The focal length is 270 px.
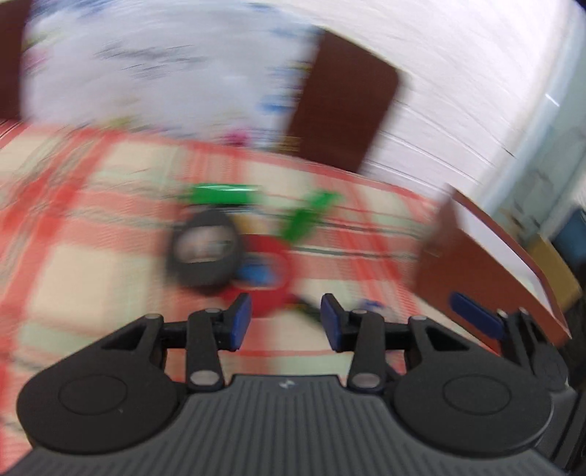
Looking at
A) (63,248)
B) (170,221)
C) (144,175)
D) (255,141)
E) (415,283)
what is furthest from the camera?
(255,141)

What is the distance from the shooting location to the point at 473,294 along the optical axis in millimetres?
284

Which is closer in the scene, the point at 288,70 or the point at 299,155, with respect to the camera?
the point at 288,70

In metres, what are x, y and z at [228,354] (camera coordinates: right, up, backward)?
(-0.042, -0.088, -0.185)

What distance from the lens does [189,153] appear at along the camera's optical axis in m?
0.353

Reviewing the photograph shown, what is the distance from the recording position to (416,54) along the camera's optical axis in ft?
1.275

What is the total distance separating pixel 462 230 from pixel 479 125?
0.486m

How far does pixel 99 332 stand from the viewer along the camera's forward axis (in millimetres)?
154

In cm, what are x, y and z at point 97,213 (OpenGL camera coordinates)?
(-18.7, 2.3, -22.5)

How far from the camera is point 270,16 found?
302 mm

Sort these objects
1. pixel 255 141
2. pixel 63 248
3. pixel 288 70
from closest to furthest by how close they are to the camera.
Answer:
1. pixel 63 248
2. pixel 288 70
3. pixel 255 141

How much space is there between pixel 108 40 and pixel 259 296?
41.4 cm

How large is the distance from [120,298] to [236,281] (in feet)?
0.312

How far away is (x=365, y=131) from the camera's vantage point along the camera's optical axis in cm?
47.0

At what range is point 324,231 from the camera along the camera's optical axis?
341mm

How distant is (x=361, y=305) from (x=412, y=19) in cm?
49.4

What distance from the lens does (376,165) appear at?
0.560 meters

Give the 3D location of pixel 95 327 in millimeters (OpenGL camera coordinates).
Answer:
(-137, -67, -154)

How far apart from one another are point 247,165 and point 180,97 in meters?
0.156

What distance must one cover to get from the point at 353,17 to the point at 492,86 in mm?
411

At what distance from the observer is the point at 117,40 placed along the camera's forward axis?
26.3 centimetres

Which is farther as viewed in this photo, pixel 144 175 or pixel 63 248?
pixel 144 175
